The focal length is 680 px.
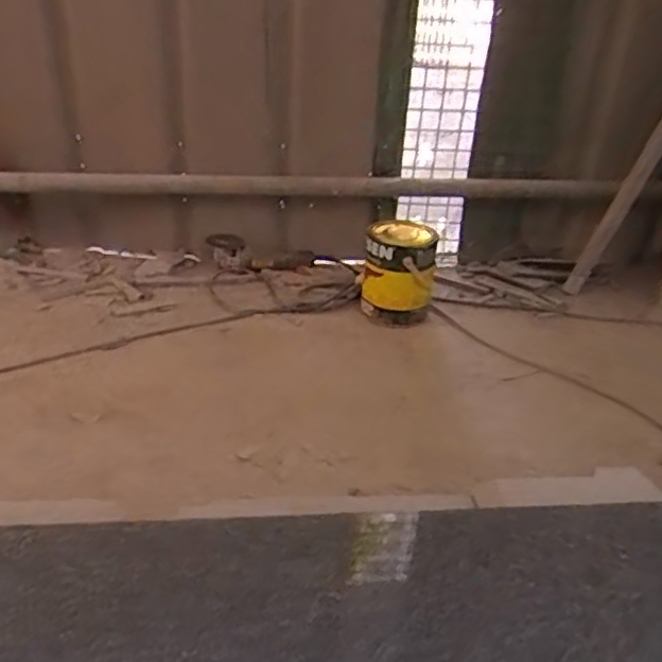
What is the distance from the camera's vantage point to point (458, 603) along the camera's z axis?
70.7cm

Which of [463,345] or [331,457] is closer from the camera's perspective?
[331,457]

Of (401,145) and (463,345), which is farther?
(401,145)

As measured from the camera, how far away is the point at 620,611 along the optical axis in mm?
720

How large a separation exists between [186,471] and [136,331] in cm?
50.4

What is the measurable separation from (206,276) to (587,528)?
4.089ft

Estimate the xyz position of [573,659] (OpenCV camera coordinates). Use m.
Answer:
(0.238, 0.322, 0.663)

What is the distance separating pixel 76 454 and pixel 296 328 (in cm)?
58.7

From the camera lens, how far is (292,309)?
165.8cm

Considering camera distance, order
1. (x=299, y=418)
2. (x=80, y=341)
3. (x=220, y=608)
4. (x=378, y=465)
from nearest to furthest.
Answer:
(x=220, y=608), (x=378, y=465), (x=299, y=418), (x=80, y=341)

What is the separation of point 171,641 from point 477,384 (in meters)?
0.956

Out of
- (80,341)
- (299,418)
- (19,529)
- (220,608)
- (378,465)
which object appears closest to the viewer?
(220,608)

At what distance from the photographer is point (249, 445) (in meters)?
1.207

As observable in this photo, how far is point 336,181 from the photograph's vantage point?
1.785 meters

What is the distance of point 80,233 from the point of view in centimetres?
182.6

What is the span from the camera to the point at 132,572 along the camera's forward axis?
718mm

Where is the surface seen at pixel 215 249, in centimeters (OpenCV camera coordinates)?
(-31.3, -22.1, 183.7)

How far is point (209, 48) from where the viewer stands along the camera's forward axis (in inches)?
64.28

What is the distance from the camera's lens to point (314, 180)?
5.855ft

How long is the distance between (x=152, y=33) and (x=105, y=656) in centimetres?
143.9

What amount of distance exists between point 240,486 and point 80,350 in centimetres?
56.4

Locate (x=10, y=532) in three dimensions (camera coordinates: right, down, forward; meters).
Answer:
(-0.357, 0.223, 0.751)
